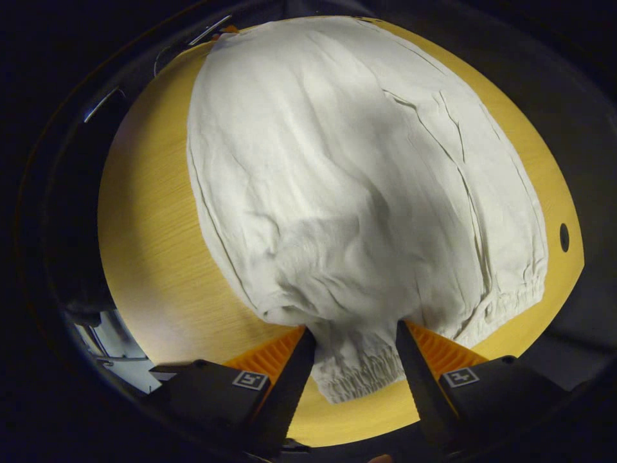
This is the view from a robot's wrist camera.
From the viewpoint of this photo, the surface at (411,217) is 13.7 cm away.
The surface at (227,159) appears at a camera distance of 13.6 cm.
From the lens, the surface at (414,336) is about 10.0 cm away.
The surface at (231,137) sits 13.7 cm from the camera.
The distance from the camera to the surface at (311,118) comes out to 14.0 cm.
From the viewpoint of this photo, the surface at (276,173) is 13.6 cm away.
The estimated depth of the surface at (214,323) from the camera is 13.5 cm.
